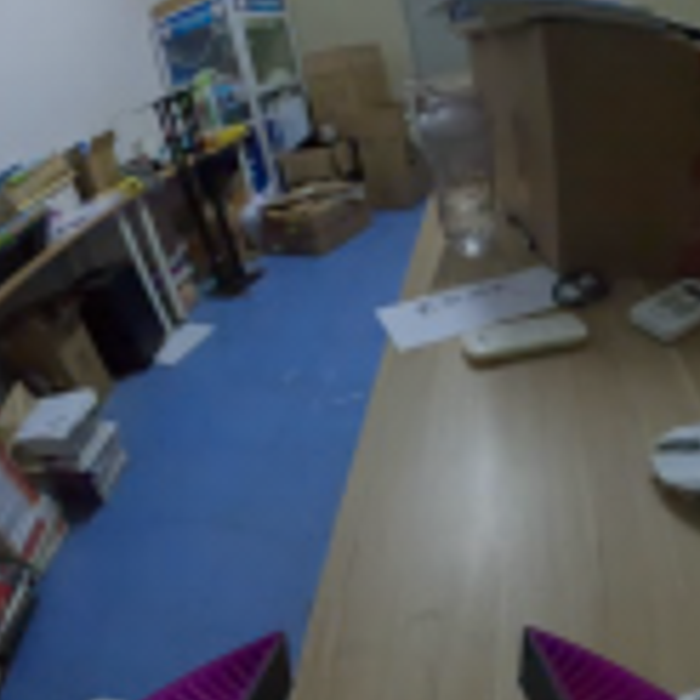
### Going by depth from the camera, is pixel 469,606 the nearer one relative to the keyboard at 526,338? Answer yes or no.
Yes

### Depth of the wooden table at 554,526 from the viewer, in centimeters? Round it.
28 cm

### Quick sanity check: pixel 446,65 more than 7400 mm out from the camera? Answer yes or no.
No

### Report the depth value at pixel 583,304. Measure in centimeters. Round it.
49 cm

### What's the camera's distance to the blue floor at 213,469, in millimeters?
1459 mm

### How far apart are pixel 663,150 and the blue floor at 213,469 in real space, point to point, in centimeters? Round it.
140 cm

